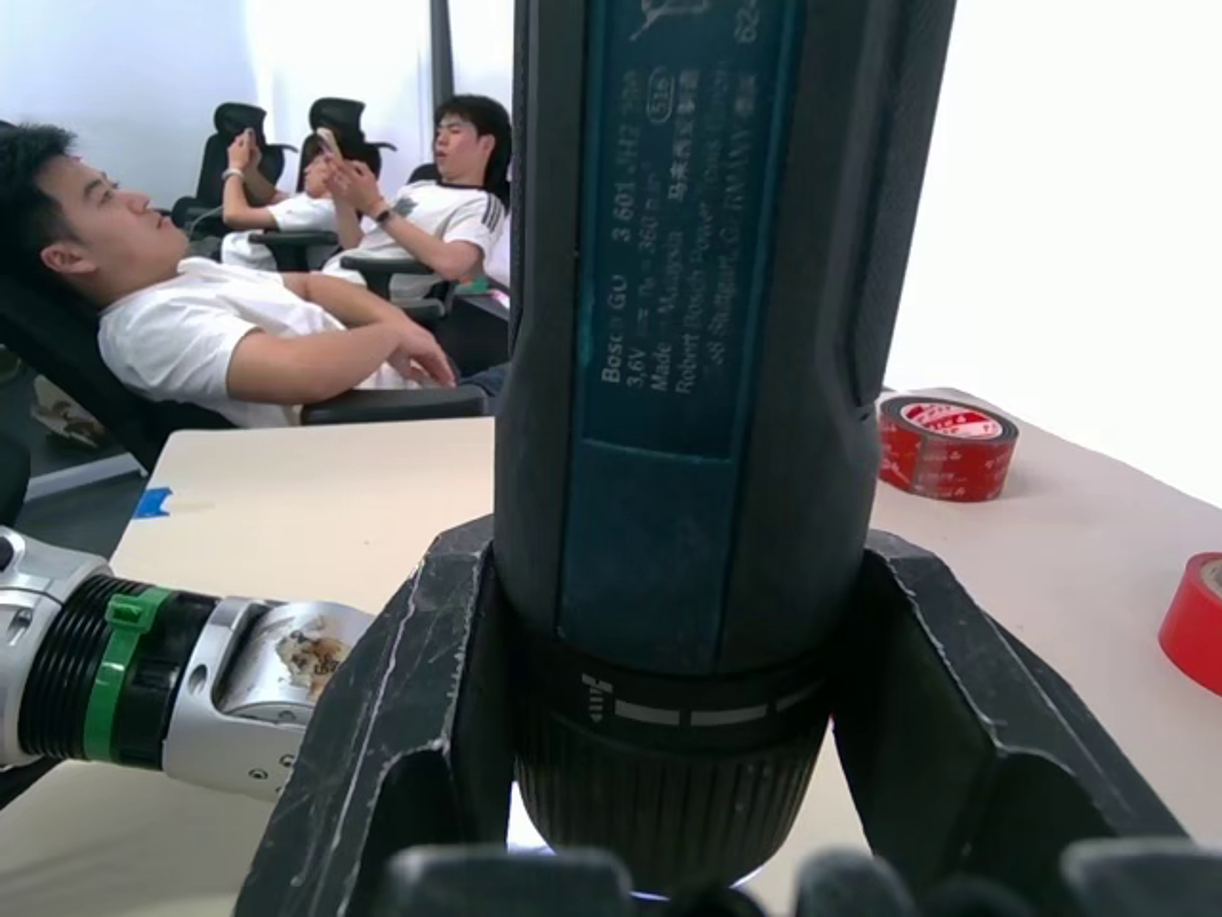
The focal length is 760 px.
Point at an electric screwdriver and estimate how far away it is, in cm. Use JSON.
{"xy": [711, 266], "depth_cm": 5.7}
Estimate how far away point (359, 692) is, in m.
0.060
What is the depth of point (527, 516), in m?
0.067
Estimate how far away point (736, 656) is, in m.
0.066
